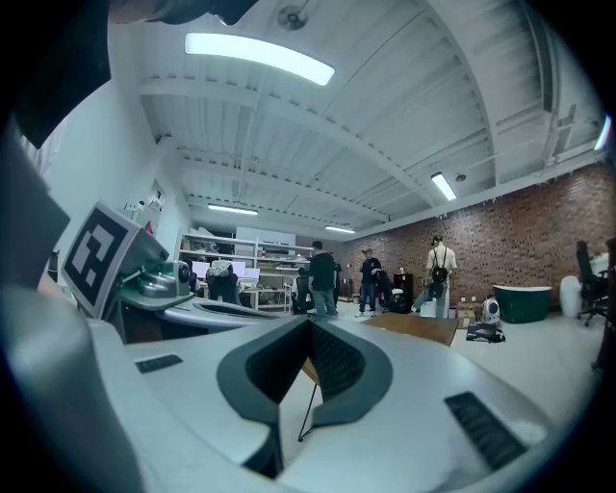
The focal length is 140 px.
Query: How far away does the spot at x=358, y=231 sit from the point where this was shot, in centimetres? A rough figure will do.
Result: Depth: 481 centimetres.
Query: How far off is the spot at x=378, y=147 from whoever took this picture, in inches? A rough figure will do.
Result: The camera is 67 inches from the spot at x=378, y=147.
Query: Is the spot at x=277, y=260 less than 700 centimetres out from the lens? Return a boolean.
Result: True
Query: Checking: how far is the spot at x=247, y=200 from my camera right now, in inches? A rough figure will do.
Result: 130 inches.
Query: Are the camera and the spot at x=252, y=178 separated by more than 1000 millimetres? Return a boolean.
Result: True
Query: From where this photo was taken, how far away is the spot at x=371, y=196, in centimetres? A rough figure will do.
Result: The spot at x=371, y=196 sits about 303 centimetres away.
